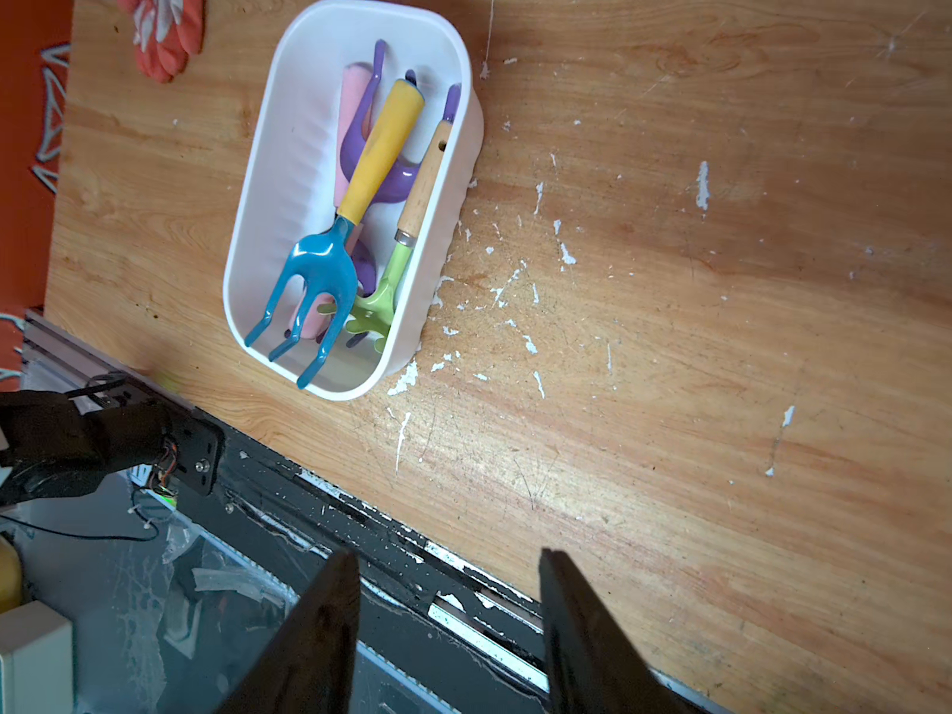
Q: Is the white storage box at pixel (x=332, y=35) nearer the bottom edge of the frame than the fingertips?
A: no
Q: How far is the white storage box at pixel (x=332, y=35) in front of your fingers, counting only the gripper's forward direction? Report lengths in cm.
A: 29.7
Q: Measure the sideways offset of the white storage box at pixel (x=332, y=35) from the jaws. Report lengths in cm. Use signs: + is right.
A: -9.6
